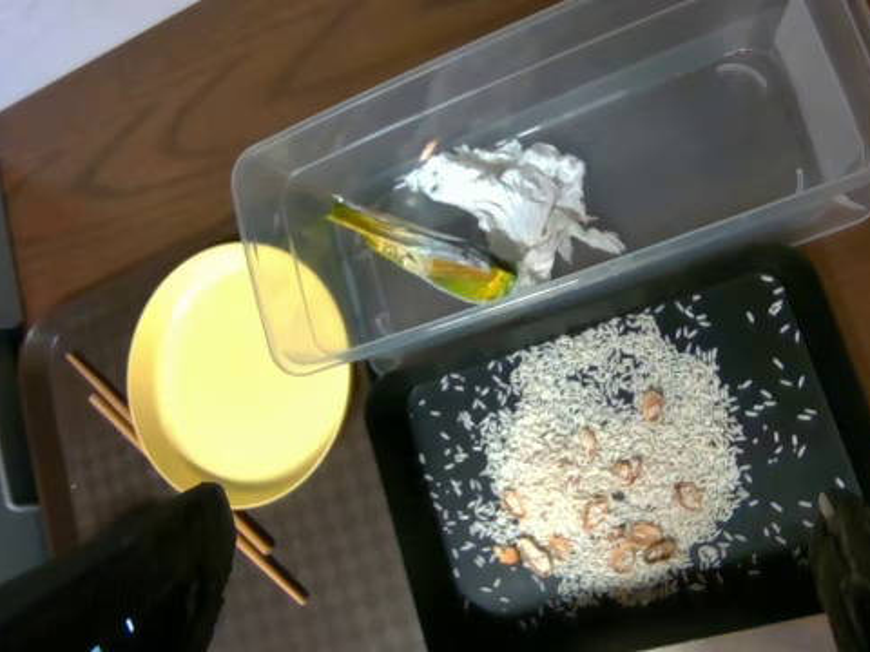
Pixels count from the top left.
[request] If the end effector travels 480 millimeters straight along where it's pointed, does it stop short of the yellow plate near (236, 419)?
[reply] No.
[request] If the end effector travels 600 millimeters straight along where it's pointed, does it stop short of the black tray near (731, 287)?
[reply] No.
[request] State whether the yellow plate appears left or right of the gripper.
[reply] left
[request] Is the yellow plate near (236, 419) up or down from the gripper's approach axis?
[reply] Down.
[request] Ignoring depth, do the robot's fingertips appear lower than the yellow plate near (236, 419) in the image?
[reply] Yes.
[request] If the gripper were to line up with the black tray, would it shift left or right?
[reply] right
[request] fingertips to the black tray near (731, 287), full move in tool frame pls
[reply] 126 millimeters to the right / 53 millimeters down / 254 millimeters forward.
